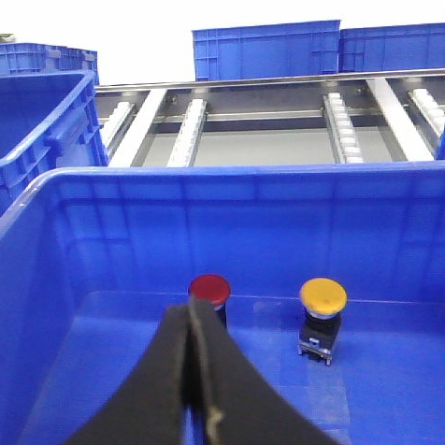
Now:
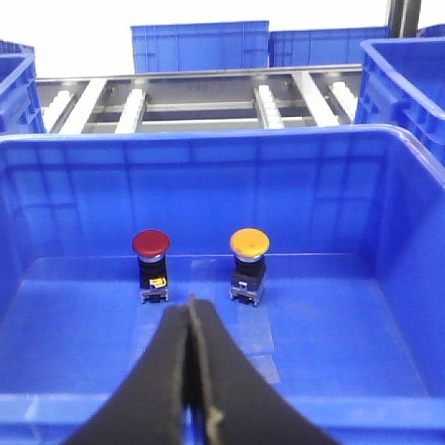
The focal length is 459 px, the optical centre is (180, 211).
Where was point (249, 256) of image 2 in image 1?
[322, 313]
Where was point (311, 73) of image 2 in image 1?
[388, 78]
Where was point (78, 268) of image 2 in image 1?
[131, 305]
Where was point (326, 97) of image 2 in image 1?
[405, 105]
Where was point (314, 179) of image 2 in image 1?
[401, 221]
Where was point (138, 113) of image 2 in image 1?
[198, 125]
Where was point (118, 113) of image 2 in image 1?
[177, 124]
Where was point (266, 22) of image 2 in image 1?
[337, 22]
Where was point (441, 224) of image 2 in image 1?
out of view
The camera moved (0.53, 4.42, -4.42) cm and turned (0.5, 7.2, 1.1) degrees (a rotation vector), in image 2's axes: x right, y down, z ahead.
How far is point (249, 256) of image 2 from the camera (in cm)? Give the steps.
In image 1: (322, 313)
Lens distortion: small
With the camera's turn undone = (322, 313) rotated by (-0.5, -7.2, -1.1) degrees = (263, 312)
Parallax in y = 312 - 256 = 56 px
Pixels from centre = 312 - 211 = 101 px
Depth = (focal length · move down - pixels from centre · move ahead) / parallax = (459 · 4.42 - 101 · (-4.42)) / 56 = (2028.78 - (-446.42)) / 56 = 2475.2 / 56 = 44.2 cm
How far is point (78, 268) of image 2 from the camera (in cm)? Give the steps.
In image 1: (131, 305)
Lens distortion: small
With the camera's turn undone = (131, 305) rotated by (-0.5, -7.2, -1.1) degrees = (73, 313)
Parallax in y = 313 - 268 = 45 px
Pixels from centre = 313 - 211 = 102 px
Depth = (focal length · move down - pixels from centre · move ahead) / parallax = (459 · 4.42 - 102 · (-4.42)) / 45 = (2028.78 - (-450.84)) / 45 = 2479.62 / 45 = 55.1 cm
